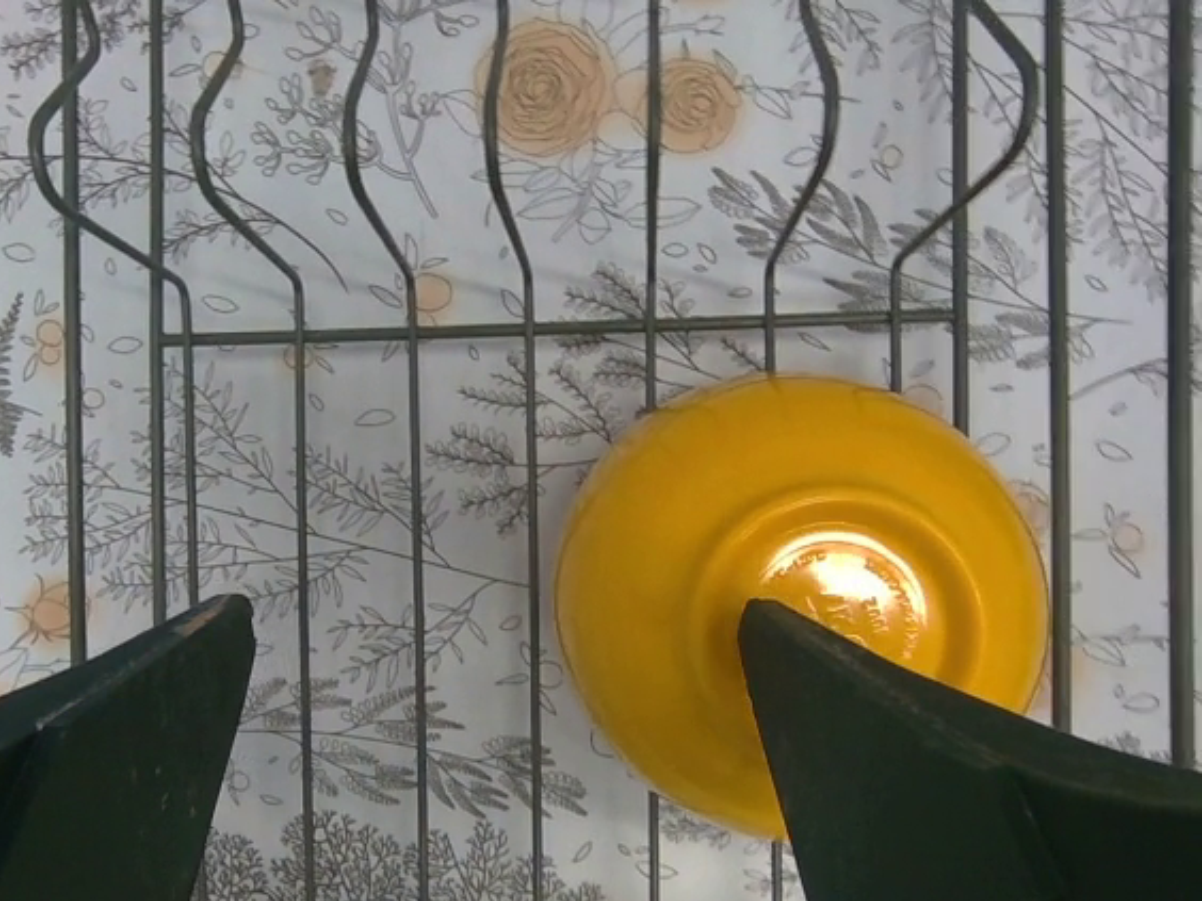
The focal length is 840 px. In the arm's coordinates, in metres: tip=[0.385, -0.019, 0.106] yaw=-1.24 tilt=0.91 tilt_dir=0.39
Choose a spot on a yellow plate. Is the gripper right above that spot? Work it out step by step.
Yellow plate: pixel (821, 495)
Spot straight below the gripper: (524, 593)
Error right in the image ~ 0.058 m
Error up in the image ~ 0.021 m
Image right, in the arm's axes = (cos(yaw), sin(yaw)) = (cos(-1.24), sin(-1.24)) = (0.325, -0.946)
Image up, in the arm's axes = (-sin(yaw), cos(yaw)) = (0.946, 0.325)
Move = error right * image right + error up * image up = 0.058 * (0.325, -0.946) + 0.021 * (0.946, 0.325) = (0.039, -0.048) m
New position = tip + move = (0.385, -0.019) + (0.039, -0.048) = (0.424, -0.067) m
Length of the move = sqrt(0.039**2 + (-0.048)**2) = 0.062 m
Lined up (within 0.02 m)? 0.062 >= 0.02, so no
